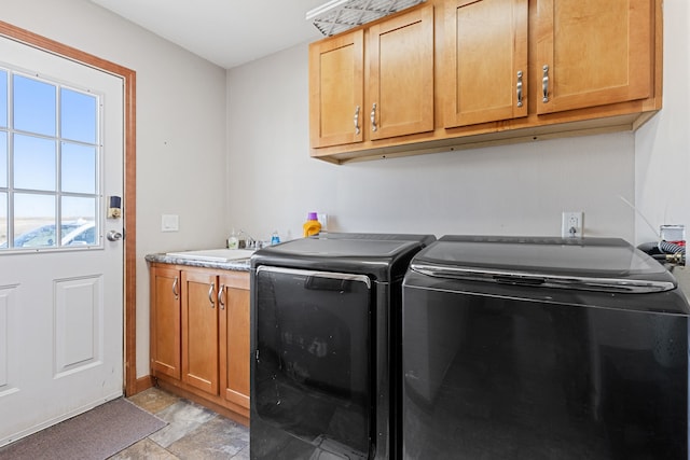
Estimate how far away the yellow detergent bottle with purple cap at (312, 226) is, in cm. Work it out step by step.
Edges: (312, 212), (312, 235)
True size ≈ 16.0 cm
Size in pixels = 235 − 212 = 23 px
Focal length ≈ 320 px
Depth = focal length × true size / size in pixels = 320 × 16.0 / 23 = 222.6 cm
